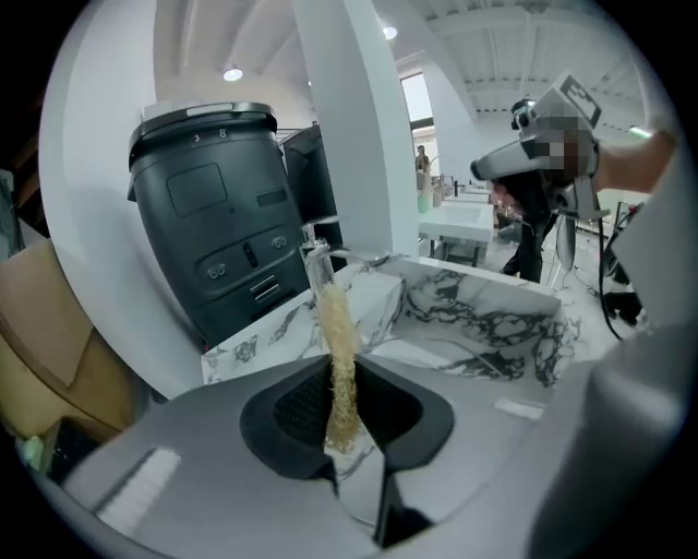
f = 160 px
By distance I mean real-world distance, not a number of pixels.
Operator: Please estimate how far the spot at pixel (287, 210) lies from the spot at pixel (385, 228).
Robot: My estimate is 35.8 centimeters.
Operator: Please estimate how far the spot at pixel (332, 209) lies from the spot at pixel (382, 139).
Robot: My estimate is 46.9 centimeters.
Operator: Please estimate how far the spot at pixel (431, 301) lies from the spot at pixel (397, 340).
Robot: My estimate is 12.2 centimeters.
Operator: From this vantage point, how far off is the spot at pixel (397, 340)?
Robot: It's about 37.4 centimeters away.
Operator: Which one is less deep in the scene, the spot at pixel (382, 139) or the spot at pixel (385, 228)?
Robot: It looks like the spot at pixel (382, 139) is nearer.
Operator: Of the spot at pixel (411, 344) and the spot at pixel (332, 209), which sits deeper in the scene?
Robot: the spot at pixel (332, 209)
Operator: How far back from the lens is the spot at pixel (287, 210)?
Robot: Estimated at 56.3 centimeters.
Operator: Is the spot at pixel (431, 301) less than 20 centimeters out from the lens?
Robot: no
